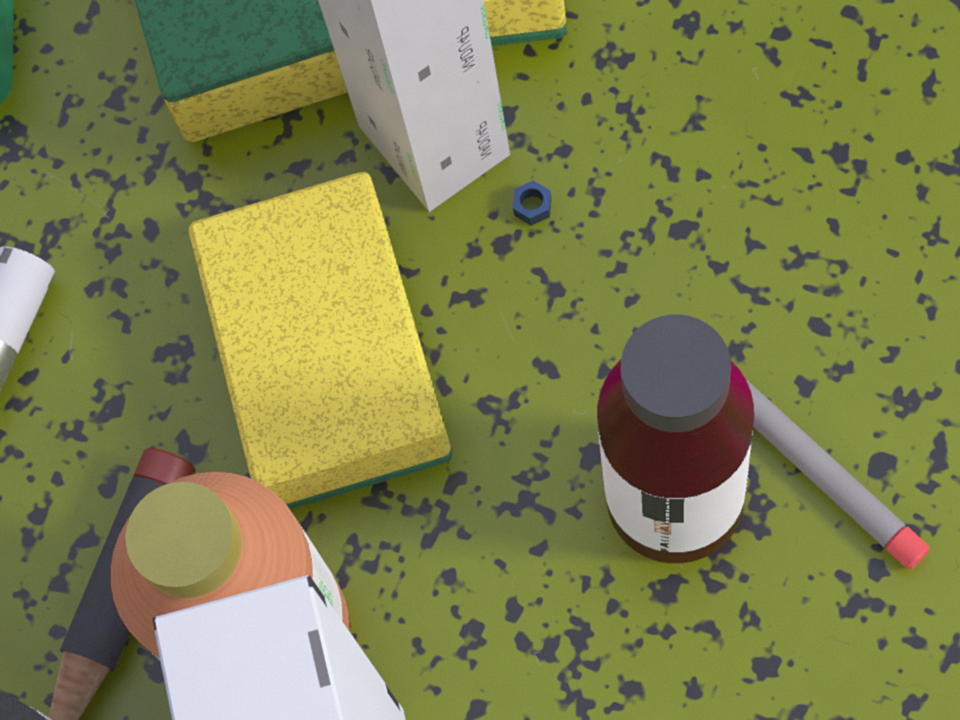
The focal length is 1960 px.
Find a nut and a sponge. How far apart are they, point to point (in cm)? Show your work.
Nut: pixel (532, 192), depth: about 69.4 cm
Sponge: pixel (319, 342), depth: about 65.0 cm
Offset across the image: about 9.0 cm
Depth offset = 69.4 - 65.0 = 4.4 cm
Total distance = sqrt(offset across the image^2 + depth offset^2) = sqrt(9.0^2 + 4.4^2) = 10.0 cm
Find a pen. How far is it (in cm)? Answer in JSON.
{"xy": [837, 482], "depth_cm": 64.0}
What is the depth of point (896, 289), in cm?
67.3
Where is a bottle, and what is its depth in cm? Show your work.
Pixel: (675, 440)
Edges: (599, 439), (751, 439)
Size in pixels = 751 - 599 = 152 px
Actual size: about 4.4 cm
Distance = focal length * actual size / size in pixels = 1960 * 4.4 / 152 = 56.7 cm
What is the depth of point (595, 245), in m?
0.689
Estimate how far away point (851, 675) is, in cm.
62.8
